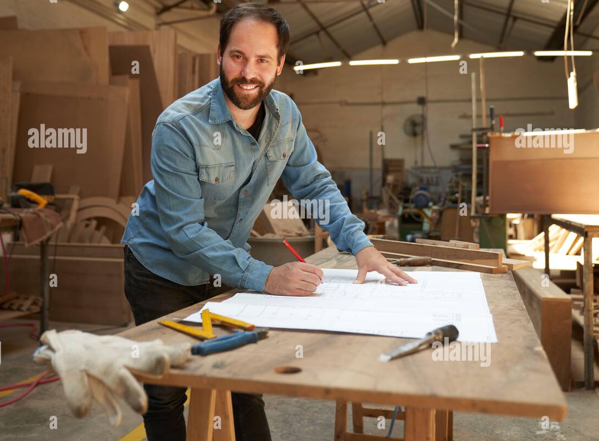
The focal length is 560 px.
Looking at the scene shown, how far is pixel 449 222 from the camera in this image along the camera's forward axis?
742cm

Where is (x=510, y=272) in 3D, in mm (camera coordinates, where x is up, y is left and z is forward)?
(-180, -730, 1916)

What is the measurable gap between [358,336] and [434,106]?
16.8m

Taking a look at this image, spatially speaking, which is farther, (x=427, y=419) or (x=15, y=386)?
(x=15, y=386)

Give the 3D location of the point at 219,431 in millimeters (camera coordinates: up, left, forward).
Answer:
(-566, 214, 1472)

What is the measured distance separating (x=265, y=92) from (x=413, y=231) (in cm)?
684

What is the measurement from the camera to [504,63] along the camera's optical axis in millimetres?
16661

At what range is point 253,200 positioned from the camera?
169 centimetres

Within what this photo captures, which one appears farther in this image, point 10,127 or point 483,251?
point 10,127

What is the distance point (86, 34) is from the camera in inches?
231

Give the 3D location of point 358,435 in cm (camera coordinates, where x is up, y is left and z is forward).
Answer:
(-89, -24, 227)

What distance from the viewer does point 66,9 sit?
7794 mm

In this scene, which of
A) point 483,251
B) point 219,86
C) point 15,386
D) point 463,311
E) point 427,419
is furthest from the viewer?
point 15,386

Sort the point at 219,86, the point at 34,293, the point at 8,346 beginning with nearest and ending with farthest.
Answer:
1. the point at 219,86
2. the point at 8,346
3. the point at 34,293

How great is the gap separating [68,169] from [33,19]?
9.34 ft

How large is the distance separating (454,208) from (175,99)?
3791 mm

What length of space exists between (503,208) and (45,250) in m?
3.51

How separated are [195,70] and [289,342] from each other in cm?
614

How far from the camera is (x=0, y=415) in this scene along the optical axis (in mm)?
2919

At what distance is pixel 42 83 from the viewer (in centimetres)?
561

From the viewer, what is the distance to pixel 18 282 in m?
5.11

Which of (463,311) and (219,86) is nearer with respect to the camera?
(463,311)

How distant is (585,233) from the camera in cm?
301
